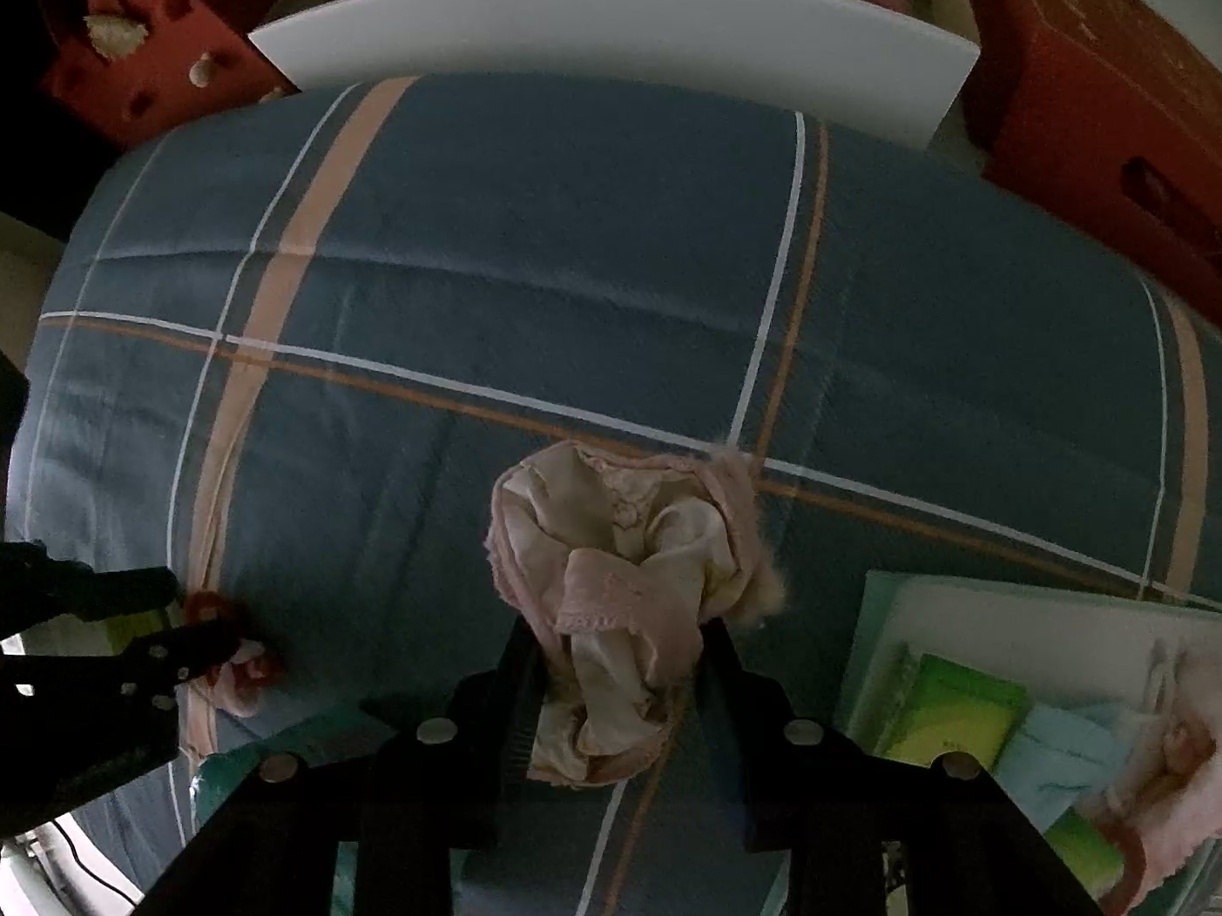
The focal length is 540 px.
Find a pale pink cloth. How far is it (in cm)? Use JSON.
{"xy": [615, 554], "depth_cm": 11.1}
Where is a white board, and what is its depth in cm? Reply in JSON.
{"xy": [862, 66], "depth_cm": 16.6}
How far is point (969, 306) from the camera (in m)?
0.161
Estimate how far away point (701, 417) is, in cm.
17.0
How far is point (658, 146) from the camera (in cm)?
17.9
